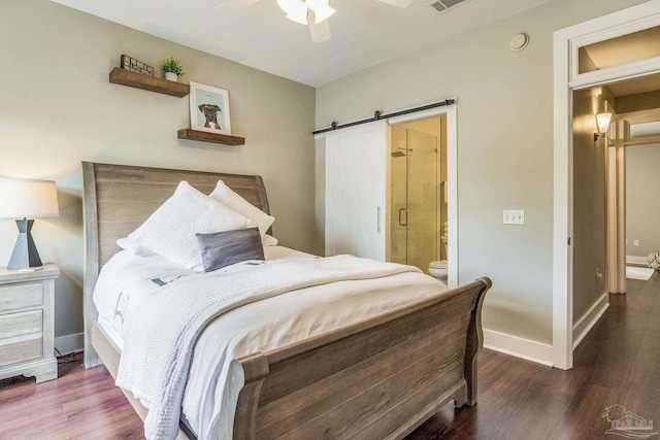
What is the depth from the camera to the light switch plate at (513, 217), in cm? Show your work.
Opposite edges: (502, 217), (524, 217)
Real span parallel to the image plane ≈ 17.8 cm
Apparent span = 524 − 502 = 22 px
Focal length ≈ 350 px
Distance from the camera = focal length × real span / apparent span = 350 × 17.8 / 22 = 283.2 cm
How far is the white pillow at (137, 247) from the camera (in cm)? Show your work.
Opposite edges: (118, 239), (154, 255)
Real span parallel to the image plane ≈ 30.0 cm
Apparent span = √((154 − 118)² + (255 − 239)²) = 39 px
Distance from the camera = focal length × real span / apparent span = 350 × 30.0 / 39 = 269.2 cm
